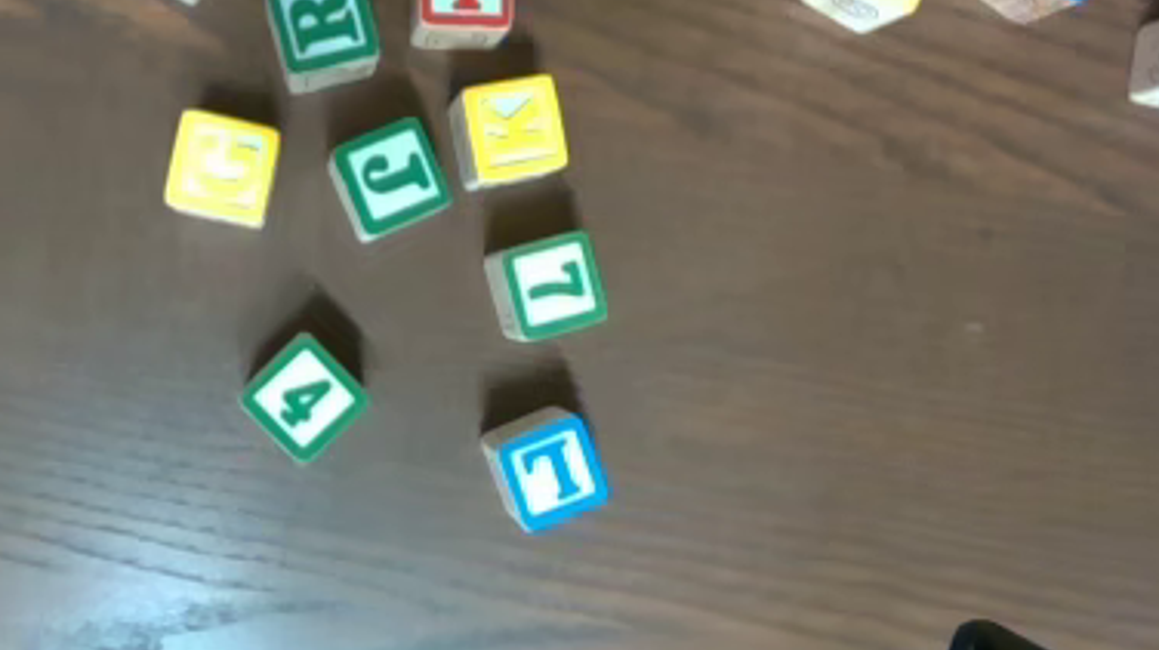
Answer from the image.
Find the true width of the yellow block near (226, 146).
31mm
